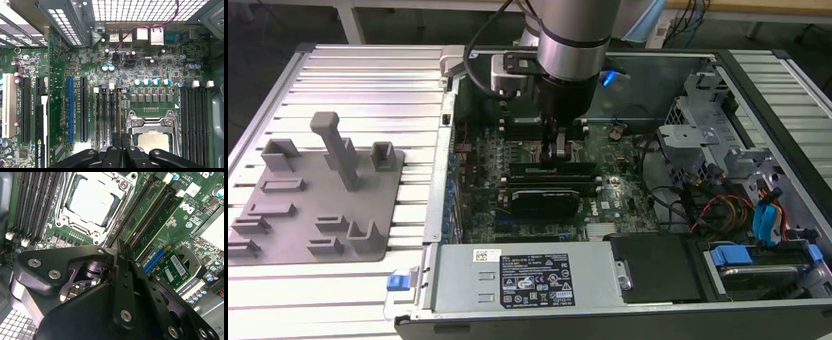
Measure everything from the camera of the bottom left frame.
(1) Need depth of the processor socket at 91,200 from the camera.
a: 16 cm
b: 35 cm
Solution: a: 16 cm
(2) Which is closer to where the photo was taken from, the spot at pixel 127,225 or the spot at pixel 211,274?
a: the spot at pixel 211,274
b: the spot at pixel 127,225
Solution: b: the spot at pixel 127,225
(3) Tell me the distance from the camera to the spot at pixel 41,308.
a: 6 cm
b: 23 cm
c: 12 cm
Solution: a: 6 cm
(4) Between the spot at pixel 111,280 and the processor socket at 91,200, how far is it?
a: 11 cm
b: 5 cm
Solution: a: 11 cm
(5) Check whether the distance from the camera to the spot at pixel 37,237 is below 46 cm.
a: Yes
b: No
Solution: a: Yes
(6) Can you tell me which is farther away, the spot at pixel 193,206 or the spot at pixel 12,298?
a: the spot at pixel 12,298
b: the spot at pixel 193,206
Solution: b: the spot at pixel 193,206
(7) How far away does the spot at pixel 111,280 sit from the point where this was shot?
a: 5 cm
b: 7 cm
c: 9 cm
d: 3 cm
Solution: c: 9 cm
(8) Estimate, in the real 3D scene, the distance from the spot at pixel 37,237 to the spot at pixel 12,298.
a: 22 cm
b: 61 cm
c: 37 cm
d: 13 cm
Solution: d: 13 cm
